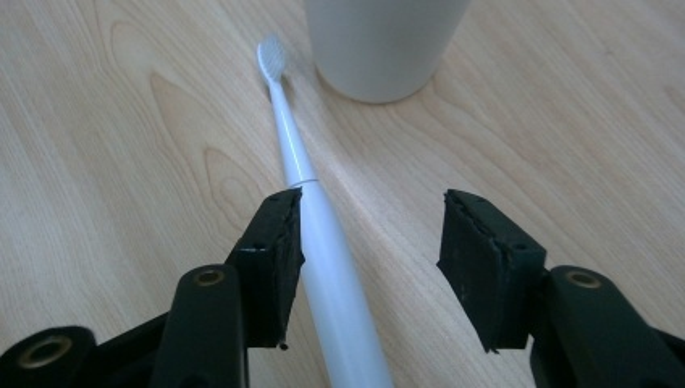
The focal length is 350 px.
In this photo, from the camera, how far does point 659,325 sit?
0.164m

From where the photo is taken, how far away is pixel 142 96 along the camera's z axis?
19.2 cm

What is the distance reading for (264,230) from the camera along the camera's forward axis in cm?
7.8

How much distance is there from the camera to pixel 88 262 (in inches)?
6.75

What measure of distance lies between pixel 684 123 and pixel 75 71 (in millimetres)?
335

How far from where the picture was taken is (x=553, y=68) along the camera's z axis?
19.6cm

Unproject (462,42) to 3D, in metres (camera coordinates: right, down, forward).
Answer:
(0.069, -0.086, 0.199)

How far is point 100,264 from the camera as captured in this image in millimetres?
171

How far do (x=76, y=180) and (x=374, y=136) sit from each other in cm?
15.7

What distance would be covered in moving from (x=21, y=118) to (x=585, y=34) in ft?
1.044

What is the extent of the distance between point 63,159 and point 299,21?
148 millimetres

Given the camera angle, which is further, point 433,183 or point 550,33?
point 550,33

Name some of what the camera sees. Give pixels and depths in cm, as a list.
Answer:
- mug (380, 44): 14.1 cm
- toothbrush (323, 243): 15.8 cm

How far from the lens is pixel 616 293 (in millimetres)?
61

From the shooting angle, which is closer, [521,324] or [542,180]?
[521,324]

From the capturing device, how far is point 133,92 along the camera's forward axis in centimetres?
19.2

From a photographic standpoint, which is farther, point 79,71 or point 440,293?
point 79,71

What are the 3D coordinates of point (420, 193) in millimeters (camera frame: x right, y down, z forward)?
(40, 0, 179)
